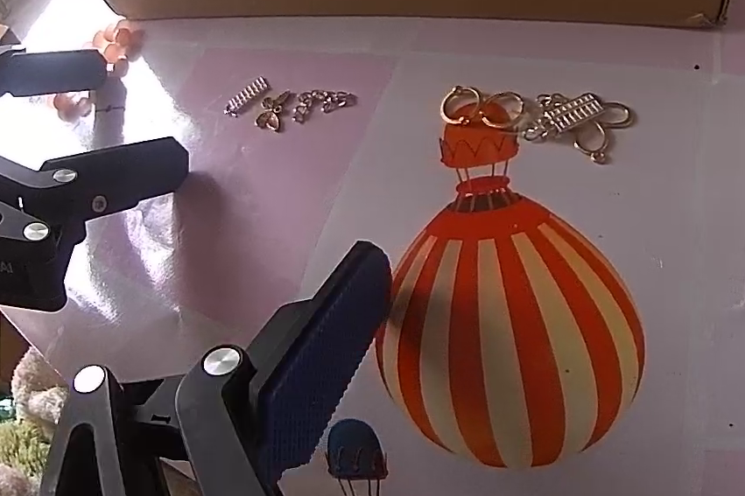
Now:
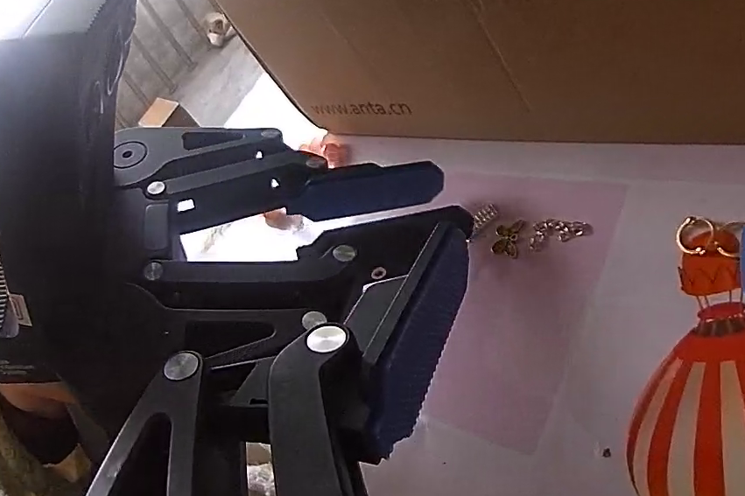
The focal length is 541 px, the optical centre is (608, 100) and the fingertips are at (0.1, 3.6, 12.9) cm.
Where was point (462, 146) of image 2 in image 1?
[245, 24]
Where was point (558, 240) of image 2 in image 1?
[321, 111]
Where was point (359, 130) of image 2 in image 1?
[152, 13]
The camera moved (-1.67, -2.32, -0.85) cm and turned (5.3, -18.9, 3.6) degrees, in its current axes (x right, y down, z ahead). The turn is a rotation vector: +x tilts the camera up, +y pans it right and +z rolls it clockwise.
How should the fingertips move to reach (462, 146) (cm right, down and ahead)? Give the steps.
Same point in image 1: (245, 24)
Lens distortion: too large to triangulate
Estimated depth ≈ 20.5 cm
Right of the camera ≈ -5.7 cm
Down from the camera ≈ 1.8 cm
Offset = (right, down, depth) - fingertips = (-5.7, 1.8, 20.5) - (0.1, 3.6, 12.9) = (-5.8, -1.8, 7.6) cm
Between the fingers? no
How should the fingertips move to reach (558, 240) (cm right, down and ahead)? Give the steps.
Same point in image 1: (321, 111)
Lens distortion: noticeable, but triangulation still works here
Corrected for the turn = (321, 111) rotated by (-5.3, 18.9, -3.6) degrees = (523, 169)
Parallax in y = 169 - 240 = -71 px
Pixels from centre = 169 - 100 = 69 px
Depth = (focal length × move down - pixels from centre × move ahead) / parallax = (541 × (-2.32) - 69 × (-0.85)) / (-71) = (-1255.12 - (-58.65)) / (-71) = -1196.47 / (-71) = 16.9 cm
Right of the camera = (x - centre x) × depth / focal length = (558 - 608) × 16.9 / 541 = -1.6 cm
Down from the camera = (y - centre y) × depth / focal length = (240 - 100) × 16.9 / 541 = 4.4 cm
Offset = (right, down, depth) - fingertips = (-1.6, 4.4, 16.9) - (0.1, 3.6, 12.9) = (-1.7, 0.8, 4.0) cm
Between the fingers? no
